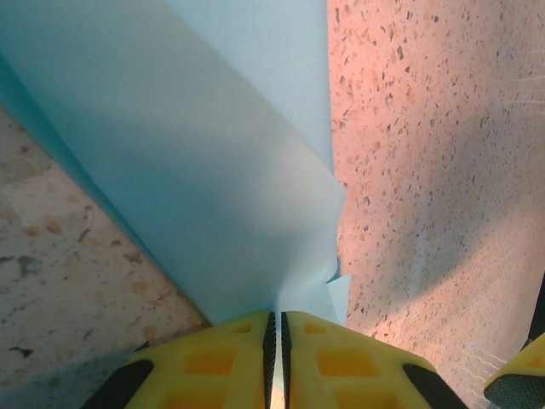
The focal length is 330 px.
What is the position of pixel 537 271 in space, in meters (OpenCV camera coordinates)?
(0.354, 0.090, 0.438)

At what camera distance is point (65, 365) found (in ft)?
0.199

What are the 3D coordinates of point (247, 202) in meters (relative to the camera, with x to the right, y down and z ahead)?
(-0.006, 0.000, 0.077)

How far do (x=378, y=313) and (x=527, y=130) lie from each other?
0.694 ft

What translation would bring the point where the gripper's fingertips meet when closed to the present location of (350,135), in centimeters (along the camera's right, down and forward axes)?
(2.3, -5.6, 1.1)

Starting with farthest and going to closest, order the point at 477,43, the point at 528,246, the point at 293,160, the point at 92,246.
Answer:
1. the point at 528,246
2. the point at 477,43
3. the point at 293,160
4. the point at 92,246

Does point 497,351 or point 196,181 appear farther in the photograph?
point 497,351

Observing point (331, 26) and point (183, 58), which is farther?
point (331, 26)

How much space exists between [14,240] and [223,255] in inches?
1.54

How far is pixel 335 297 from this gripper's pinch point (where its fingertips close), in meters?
0.030

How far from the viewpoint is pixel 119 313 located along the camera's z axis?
0.066m

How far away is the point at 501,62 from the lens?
0.182m

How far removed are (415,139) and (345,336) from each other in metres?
0.092

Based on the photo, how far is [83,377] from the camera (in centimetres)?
6.3

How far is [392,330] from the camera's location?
0.158 m

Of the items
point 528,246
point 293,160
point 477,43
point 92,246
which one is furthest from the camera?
point 528,246

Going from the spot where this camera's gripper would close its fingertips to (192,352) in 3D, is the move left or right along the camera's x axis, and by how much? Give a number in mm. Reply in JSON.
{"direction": "left", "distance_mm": 18}

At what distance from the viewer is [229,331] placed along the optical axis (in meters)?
0.075

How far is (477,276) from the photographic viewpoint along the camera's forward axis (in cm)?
24.0

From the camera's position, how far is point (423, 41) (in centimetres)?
12.2

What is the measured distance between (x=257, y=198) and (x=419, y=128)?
8.9cm

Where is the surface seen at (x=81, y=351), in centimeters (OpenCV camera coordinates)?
(-3.6, 2.8, 6.2)

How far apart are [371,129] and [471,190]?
4.58 inches

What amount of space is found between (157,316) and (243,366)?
2.3 centimetres

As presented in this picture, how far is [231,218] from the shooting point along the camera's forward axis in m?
0.075

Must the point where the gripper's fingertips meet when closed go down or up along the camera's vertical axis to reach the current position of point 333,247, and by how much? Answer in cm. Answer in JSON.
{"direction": "up", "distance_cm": 2.0}
